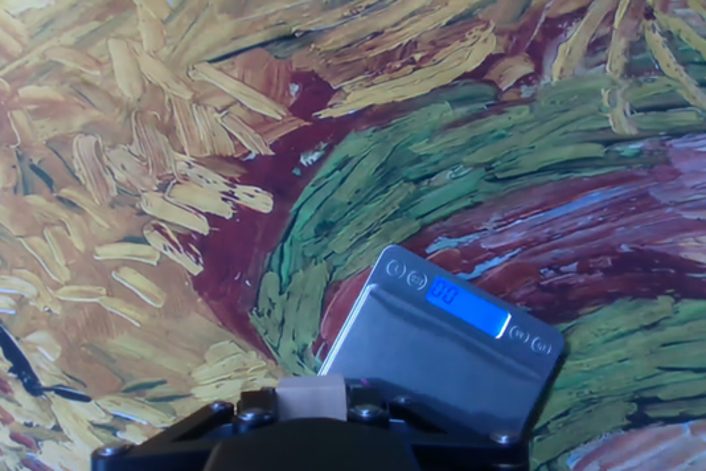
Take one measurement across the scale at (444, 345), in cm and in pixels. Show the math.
Physical size ≈ 10.7 cm
Edge pixels: (353, 307), (540, 400)
Size in pixels = √((540 − 353)² + (400 − 307)²) = 209 px
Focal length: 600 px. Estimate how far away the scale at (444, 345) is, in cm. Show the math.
Distance from the camera = focal length × physical size ÷ size in pixels = 600 × 10.7 ÷ 209 = 30.7 cm
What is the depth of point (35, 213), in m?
0.332
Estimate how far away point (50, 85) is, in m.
0.337
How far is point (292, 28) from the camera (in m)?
0.336
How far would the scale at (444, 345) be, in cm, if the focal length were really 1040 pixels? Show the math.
Distance from the camera = focal length × physical size ÷ size in pixels = 1040 × 10.7 ÷ 209 = 53.2 cm
